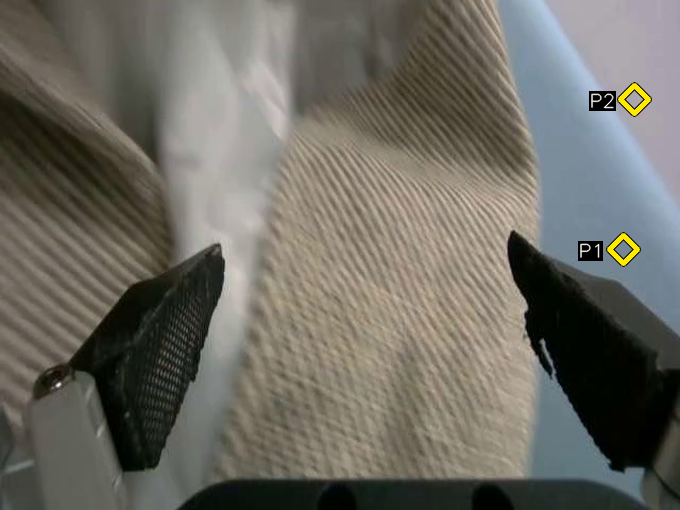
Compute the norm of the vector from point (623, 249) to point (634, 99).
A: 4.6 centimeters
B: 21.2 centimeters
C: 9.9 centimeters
B
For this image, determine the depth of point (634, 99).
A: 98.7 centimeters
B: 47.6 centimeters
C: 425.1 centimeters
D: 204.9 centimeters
B
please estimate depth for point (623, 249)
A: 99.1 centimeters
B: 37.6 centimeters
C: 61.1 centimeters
B
